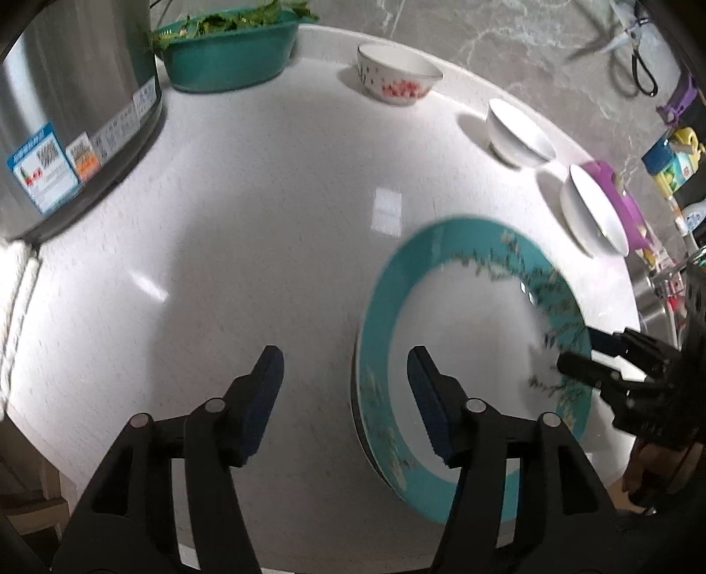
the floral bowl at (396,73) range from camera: 0.23 meters
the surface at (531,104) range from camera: 0.29 meters
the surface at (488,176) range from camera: 0.26 meters
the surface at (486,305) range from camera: 0.19 meters
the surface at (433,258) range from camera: 0.18 meters
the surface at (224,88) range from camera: 0.22 meters
